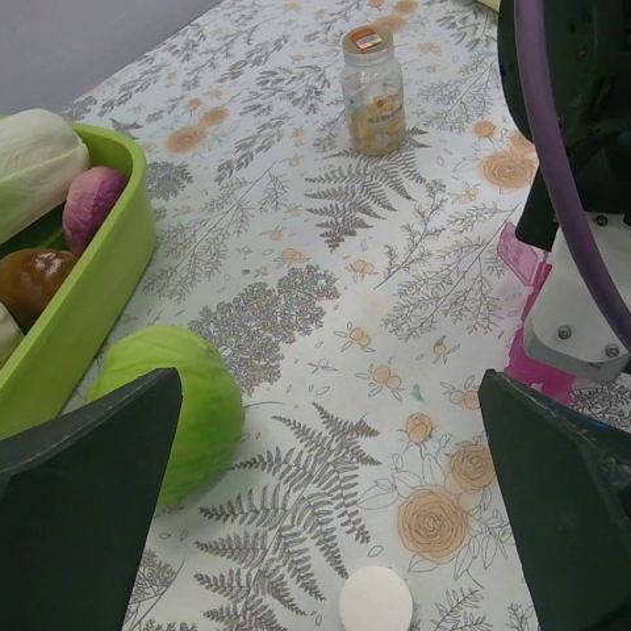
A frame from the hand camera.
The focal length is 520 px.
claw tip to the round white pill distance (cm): 17.8
